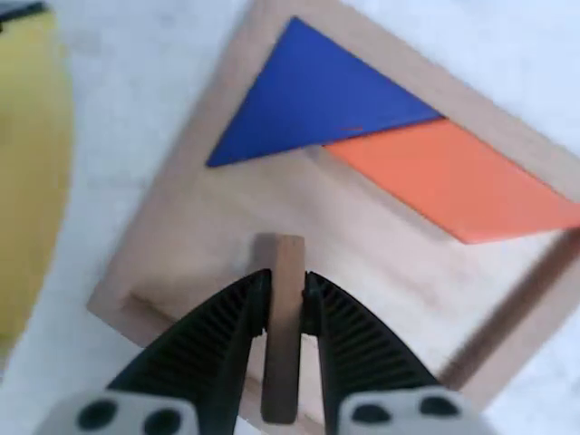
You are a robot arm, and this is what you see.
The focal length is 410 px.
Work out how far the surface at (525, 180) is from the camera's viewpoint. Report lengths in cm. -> 10.8 cm.
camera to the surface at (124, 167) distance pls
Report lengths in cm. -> 12.6 cm.
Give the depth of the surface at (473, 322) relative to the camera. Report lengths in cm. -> 12.6 cm.
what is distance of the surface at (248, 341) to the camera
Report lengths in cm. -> 10.6 cm.
